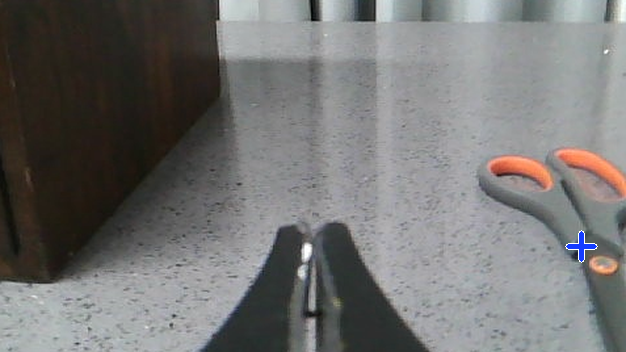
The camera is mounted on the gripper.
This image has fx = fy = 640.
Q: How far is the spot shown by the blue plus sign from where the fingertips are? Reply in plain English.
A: 21.7 centimeters.
